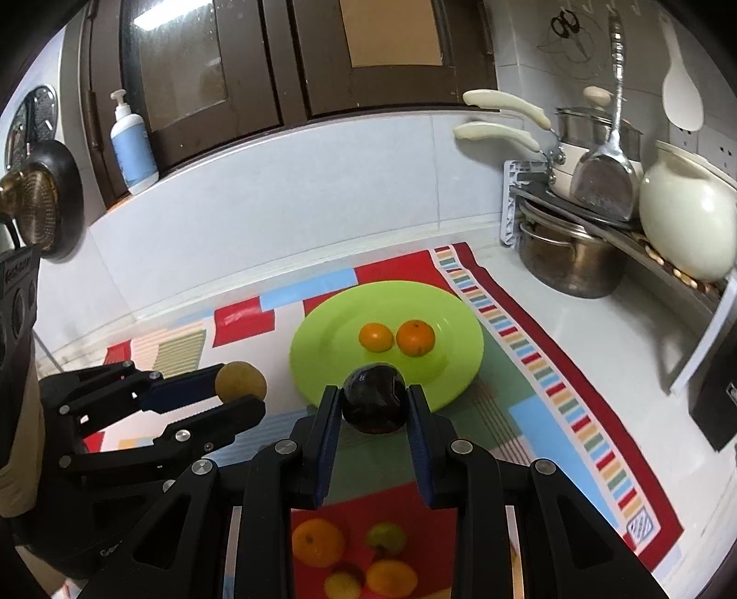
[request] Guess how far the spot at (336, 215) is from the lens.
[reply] 40.9cm.
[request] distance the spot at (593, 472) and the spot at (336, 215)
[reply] 45.6cm.
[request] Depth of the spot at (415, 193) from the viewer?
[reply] 41.5cm.
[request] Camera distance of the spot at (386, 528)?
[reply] 16.0cm.
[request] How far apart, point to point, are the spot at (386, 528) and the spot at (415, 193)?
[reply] 43.3cm.
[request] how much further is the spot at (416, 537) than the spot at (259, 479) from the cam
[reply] 10.8cm.
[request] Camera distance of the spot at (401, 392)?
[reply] 11.2cm.
